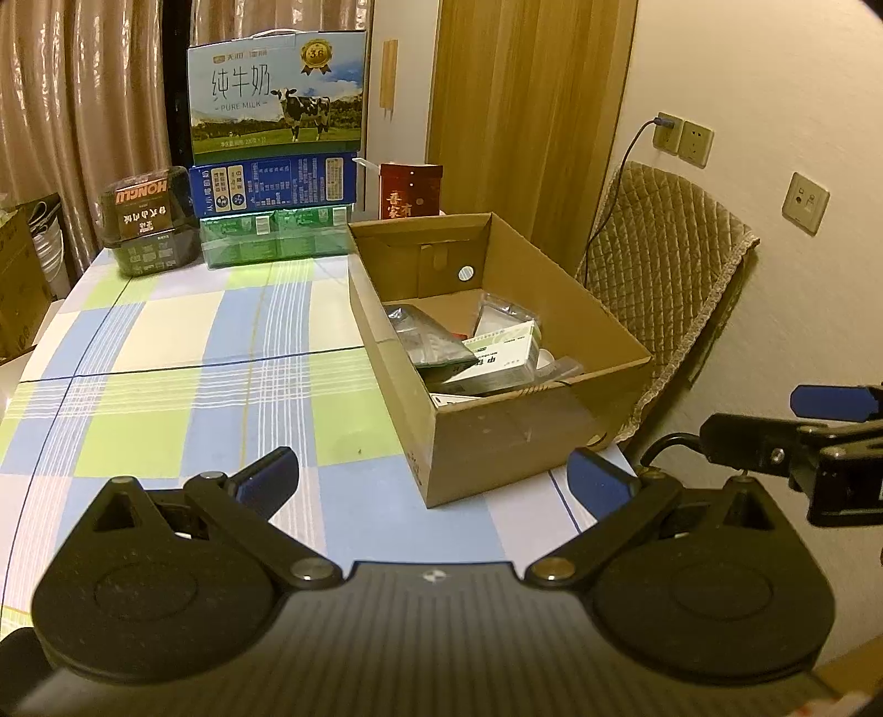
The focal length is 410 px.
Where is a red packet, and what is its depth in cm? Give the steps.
Location: (409, 187)
Endpoints: (380, 191), (440, 191)
Span in pixels = 440 - 380 = 60 px
Real span ≈ 9.9 cm
Distance = focal length × real span / span in pixels = 410 × 9.9 / 60 = 67.7 cm
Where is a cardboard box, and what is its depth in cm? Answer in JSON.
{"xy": [464, 449], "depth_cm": 31.2}
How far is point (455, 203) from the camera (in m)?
0.93
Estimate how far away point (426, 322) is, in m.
0.46
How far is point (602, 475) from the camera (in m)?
0.10
